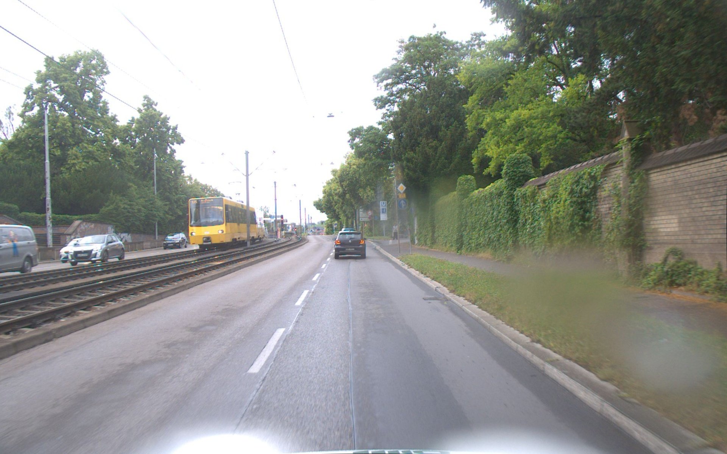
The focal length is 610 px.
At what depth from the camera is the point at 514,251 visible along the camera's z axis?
21.3 meters

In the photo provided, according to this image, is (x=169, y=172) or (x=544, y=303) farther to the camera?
(x=169, y=172)

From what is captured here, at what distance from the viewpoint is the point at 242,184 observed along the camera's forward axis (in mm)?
57242

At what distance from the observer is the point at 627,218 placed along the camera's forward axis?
1320 centimetres

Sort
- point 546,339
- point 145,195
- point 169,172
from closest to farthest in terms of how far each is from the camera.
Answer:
point 546,339 → point 145,195 → point 169,172

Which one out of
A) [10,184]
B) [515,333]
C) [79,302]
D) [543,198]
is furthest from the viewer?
[10,184]

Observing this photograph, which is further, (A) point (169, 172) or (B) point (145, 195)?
(A) point (169, 172)

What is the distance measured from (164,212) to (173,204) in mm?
3872

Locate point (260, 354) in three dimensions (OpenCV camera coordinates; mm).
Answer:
(-1373, 1581, 7709)

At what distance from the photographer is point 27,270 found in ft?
75.9

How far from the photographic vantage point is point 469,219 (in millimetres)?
28433

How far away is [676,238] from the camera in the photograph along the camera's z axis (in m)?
12.0

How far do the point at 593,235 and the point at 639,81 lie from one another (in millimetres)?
5920

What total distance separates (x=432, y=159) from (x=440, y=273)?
74.0 feet

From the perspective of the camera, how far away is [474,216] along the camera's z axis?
89.9ft

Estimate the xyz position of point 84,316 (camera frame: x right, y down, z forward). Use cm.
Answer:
(-501, 157, 1075)

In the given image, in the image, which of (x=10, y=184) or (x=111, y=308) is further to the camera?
(x=10, y=184)

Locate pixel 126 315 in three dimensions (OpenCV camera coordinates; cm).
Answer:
(-449, 163, 1130)

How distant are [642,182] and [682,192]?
134 cm

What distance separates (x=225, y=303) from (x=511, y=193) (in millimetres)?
11889

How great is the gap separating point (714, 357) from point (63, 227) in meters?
59.5

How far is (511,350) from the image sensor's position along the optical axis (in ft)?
26.2

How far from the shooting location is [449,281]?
49.9ft
